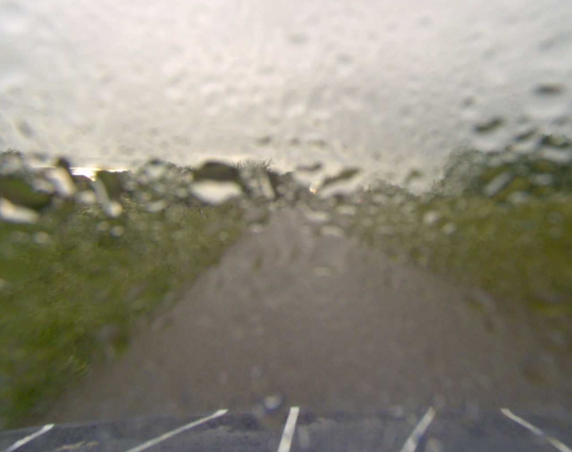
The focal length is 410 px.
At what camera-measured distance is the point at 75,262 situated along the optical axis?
7854 mm

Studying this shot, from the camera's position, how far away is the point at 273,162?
62.8 meters

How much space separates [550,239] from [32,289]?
837cm

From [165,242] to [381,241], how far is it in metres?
7.75

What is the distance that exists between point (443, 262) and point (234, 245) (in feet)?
27.1

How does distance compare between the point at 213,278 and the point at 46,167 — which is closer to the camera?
the point at 213,278

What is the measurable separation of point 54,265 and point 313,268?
5594 millimetres

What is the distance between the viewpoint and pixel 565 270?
555 centimetres

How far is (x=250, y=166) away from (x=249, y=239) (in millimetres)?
46200

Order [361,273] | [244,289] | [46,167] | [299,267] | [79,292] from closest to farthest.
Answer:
[79,292] < [244,289] < [361,273] < [299,267] < [46,167]

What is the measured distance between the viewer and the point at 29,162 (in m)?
51.1

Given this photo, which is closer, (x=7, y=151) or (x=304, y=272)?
(x=304, y=272)

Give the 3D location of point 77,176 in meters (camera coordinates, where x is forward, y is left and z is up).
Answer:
(70.20, 35.16, 8.52)

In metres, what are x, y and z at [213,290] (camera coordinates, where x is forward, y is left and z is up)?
(8.27, 1.41, -1.26)

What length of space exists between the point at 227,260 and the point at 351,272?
14.1 feet

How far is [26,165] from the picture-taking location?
50.7 meters

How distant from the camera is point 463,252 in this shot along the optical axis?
27.3 ft

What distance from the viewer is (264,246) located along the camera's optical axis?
15.3 meters

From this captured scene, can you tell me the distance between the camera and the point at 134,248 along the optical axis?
10.3 m

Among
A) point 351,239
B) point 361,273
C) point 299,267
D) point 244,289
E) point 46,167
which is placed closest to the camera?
point 244,289

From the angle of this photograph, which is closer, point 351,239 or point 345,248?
point 345,248

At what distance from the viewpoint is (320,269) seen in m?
10.1

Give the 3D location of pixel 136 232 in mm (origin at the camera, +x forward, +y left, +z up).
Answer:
(11103, 3954, -160)
